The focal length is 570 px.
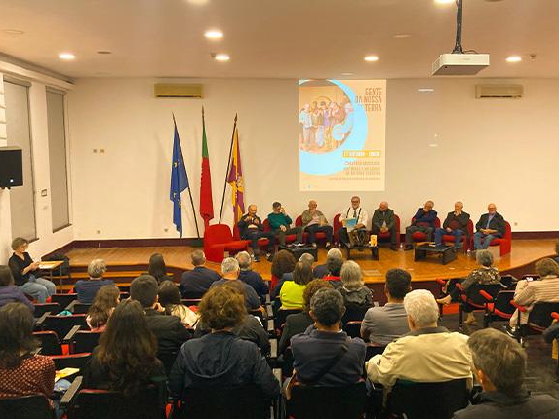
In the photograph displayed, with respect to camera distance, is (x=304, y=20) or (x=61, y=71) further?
(x=61, y=71)

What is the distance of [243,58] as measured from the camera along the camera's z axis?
897 cm

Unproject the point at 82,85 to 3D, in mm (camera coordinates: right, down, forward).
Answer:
(-3868, -2444, 11400)

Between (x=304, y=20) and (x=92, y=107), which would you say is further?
(x=92, y=107)

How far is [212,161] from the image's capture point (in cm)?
1174

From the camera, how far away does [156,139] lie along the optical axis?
11591mm

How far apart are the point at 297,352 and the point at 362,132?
9173 mm

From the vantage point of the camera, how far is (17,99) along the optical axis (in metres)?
9.19

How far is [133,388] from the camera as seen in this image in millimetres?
2912

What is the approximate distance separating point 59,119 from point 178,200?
8.85ft

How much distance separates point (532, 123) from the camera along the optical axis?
39.1 ft

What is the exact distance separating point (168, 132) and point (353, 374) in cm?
923

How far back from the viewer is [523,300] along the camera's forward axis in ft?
18.5

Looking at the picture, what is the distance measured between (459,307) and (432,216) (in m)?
4.69

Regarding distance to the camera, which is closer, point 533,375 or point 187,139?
point 533,375

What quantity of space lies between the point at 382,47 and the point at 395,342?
5.74m

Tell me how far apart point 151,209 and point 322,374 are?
9151 mm

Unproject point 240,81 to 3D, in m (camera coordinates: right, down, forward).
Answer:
(-0.79, -2.60, 11.62)

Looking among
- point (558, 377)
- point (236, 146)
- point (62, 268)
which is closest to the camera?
point (558, 377)

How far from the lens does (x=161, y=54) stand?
8.57m

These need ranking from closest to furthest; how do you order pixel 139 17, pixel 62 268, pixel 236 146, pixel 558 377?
pixel 558 377, pixel 139 17, pixel 62 268, pixel 236 146

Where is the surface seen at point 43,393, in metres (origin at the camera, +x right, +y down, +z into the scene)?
(-1.25, 0.98, 3.09)

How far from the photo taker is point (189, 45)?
307 inches
